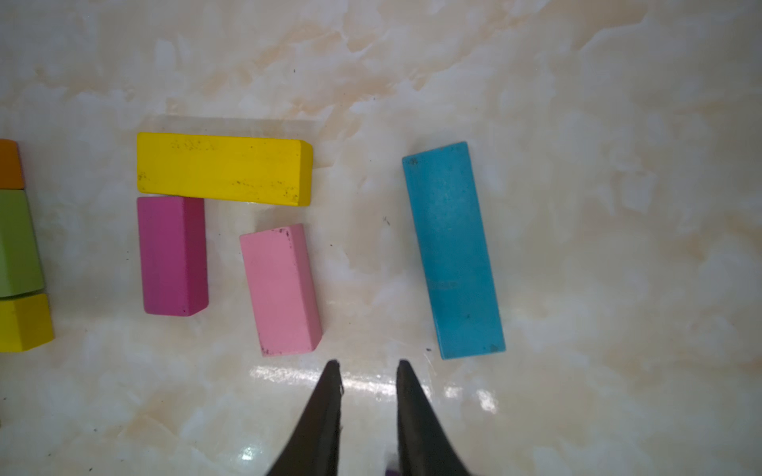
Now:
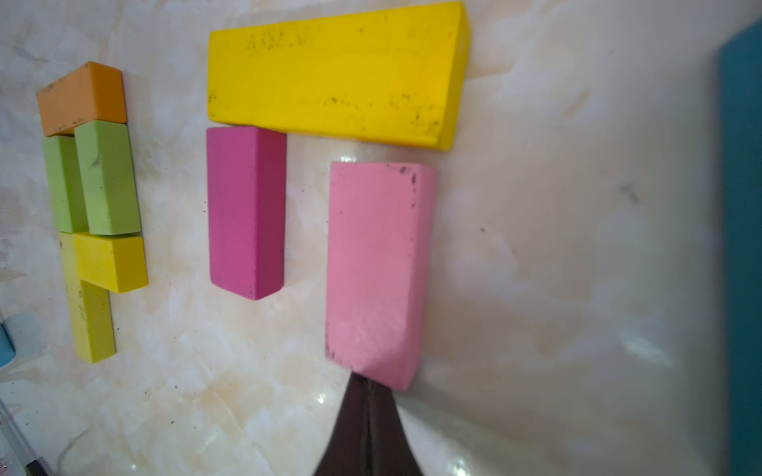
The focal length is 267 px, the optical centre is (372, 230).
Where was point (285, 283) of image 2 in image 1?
[210, 301]
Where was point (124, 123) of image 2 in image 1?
[21, 188]
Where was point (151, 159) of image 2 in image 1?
[60, 220]
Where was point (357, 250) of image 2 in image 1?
[261, 266]
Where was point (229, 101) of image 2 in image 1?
[158, 180]
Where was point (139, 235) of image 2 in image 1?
[43, 291]
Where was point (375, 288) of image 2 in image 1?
[274, 285]
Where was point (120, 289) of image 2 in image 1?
[24, 347]
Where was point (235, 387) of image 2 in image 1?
[168, 401]
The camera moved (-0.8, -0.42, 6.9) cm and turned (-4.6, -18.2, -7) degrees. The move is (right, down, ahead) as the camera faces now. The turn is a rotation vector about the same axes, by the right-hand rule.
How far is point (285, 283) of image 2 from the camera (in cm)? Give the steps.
Match in image 1: (210, 301)
Lens distortion: small
Without the rotation = (210, 301) rotated by (4.6, 18.2, 7) degrees = (306, 258)
Shift in y = 258 - 283 = -25 px
Pixels from centre = 258 - 230 = 28 px
Depth = (focal length * move down - pixels from centre * move ahead) / shift = (267 * (-0.42) - 28 * 6.9) / (-25) = (-112.14 - 193.2) / (-25) = -305.34 / (-25) = 12.2 cm
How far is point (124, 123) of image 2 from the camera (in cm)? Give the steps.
Match in image 1: (21, 188)
Lens distortion: small
Without the rotation = (21, 188) rotated by (4.6, 18.2, 7) degrees = (191, 152)
Shift in x = 191 - 124 = 67 px
Pixels from centre = 191 - 372 = -181 px
Depth = (focal length * move right - pixels from centre * move ahead) / shift = (267 * (-0.8) - (-181) * 6.9) / 67 = (-213.6 - (-1248.9)) / 67 = 1035.3 / 67 = 15.5 cm
